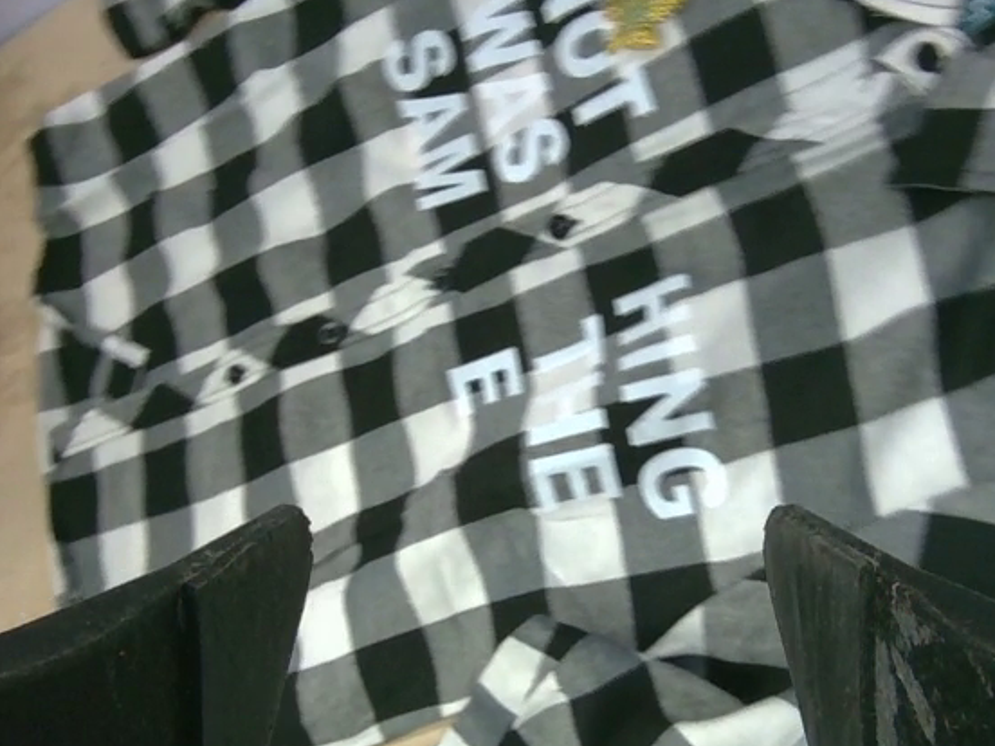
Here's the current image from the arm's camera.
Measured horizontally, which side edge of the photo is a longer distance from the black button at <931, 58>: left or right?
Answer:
left
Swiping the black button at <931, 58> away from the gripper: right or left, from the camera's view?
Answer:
right
